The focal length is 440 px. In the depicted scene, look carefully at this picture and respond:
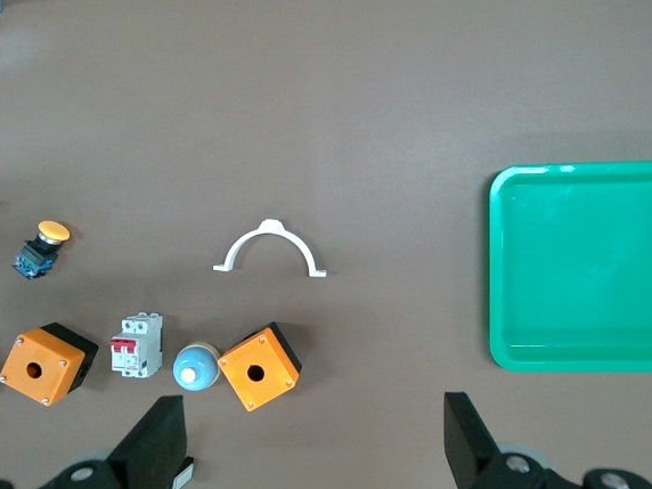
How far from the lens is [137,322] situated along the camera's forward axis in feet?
1.94

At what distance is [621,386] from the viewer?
0.57 metres

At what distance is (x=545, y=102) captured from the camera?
551mm

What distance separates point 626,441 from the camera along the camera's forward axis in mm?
577

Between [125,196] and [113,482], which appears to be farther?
[125,196]

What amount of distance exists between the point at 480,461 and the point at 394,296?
1.596 feet

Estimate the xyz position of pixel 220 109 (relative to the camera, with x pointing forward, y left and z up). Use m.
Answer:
(0.597, 0.141, 0.181)

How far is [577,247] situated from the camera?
56.2cm

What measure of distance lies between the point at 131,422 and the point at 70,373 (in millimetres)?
118

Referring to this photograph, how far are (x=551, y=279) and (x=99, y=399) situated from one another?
0.66 m

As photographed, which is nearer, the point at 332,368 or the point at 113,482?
the point at 113,482

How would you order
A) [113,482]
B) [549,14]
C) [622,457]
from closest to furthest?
1. [113,482]
2. [549,14]
3. [622,457]

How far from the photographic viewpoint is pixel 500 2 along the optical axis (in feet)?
1.79

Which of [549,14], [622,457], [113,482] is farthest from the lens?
[622,457]

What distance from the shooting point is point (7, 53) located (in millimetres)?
622

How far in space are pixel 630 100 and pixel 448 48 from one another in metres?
0.24

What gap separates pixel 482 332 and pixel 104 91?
611 mm

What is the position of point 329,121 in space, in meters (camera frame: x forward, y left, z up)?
(0.582, -0.006, 0.163)

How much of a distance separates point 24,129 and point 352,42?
18.61 inches

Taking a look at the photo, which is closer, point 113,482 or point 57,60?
point 113,482

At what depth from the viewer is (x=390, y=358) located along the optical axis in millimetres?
602

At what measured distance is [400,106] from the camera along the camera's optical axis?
57.1 cm

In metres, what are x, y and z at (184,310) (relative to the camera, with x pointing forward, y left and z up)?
(0.628, 0.199, -0.093)
